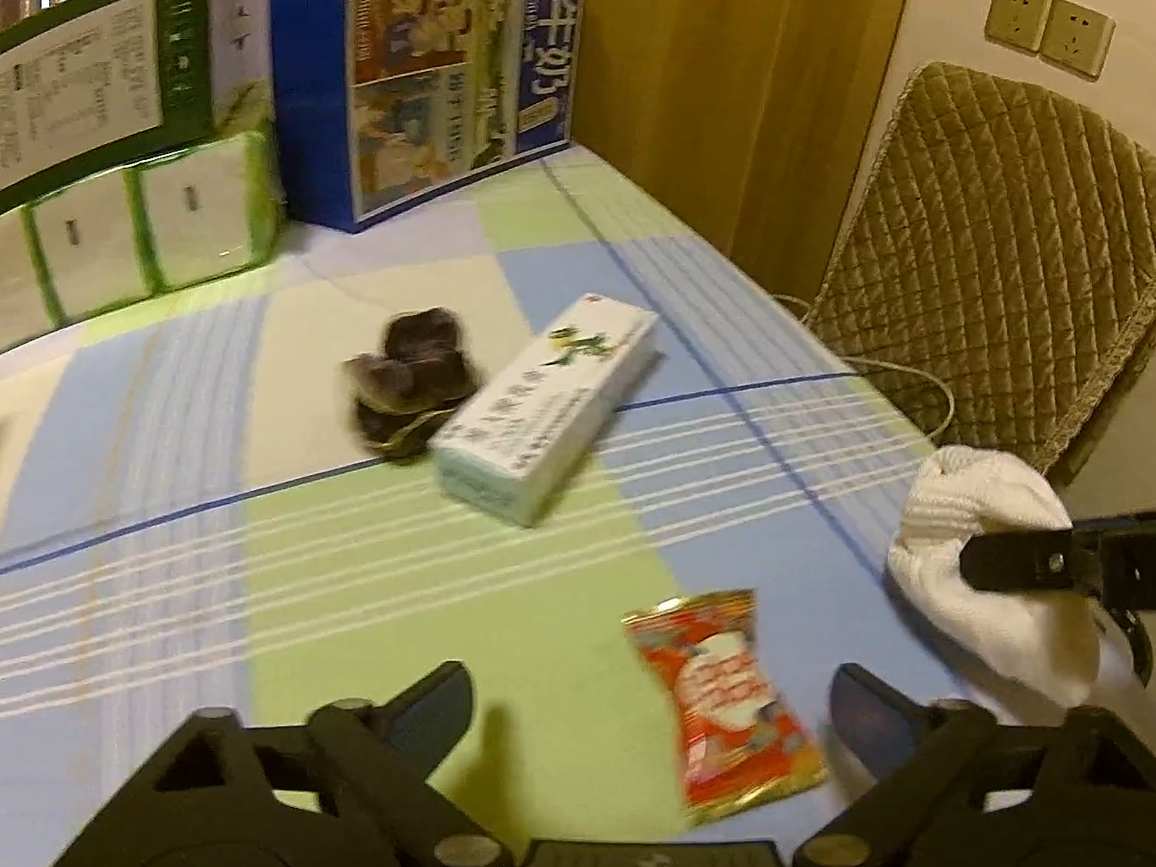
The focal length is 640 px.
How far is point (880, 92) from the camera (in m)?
0.709
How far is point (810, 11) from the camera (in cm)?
57.8
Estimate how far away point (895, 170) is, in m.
0.673
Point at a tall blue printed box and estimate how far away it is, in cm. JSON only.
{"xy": [434, 91], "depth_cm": 36.4}
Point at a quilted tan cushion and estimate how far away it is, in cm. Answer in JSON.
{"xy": [1010, 260], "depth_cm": 58.4}
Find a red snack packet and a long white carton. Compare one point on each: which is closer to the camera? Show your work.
Red snack packet: at (730, 709), depth ≈ 17.9 cm
Long white carton: at (548, 408), depth ≈ 23.4 cm
Compare the depths: 17.9 < 23.4
Answer: red snack packet
